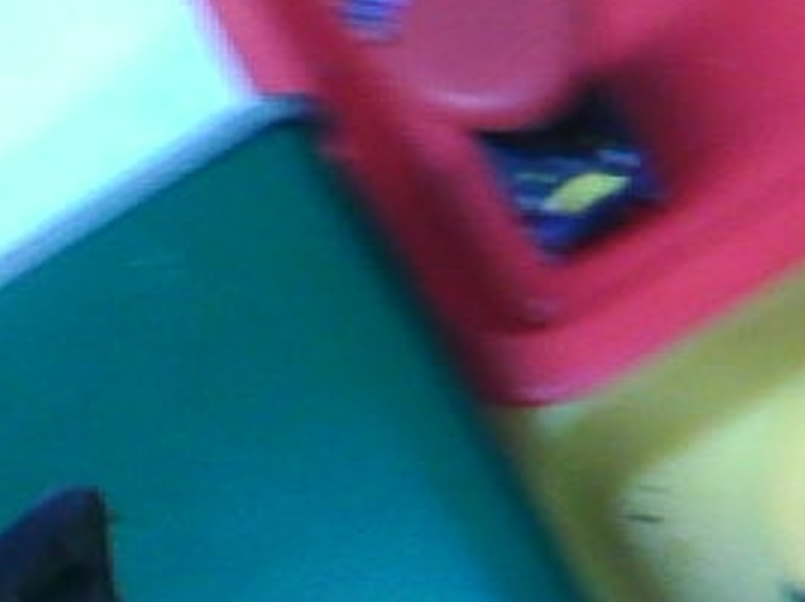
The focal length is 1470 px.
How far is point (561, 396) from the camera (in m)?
0.28
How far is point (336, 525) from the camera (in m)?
0.24
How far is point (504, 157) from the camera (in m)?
0.29
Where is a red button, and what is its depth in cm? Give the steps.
Position in the image: (489, 40)
Edges: (402, 29), (576, 29)
Span in the image = 576 − 402 = 174 px
Actual span ≈ 3.1 cm
Distance from the camera = focal length × actual span ÷ span in the image = 1470 × 3.1 ÷ 174 = 26.2 cm
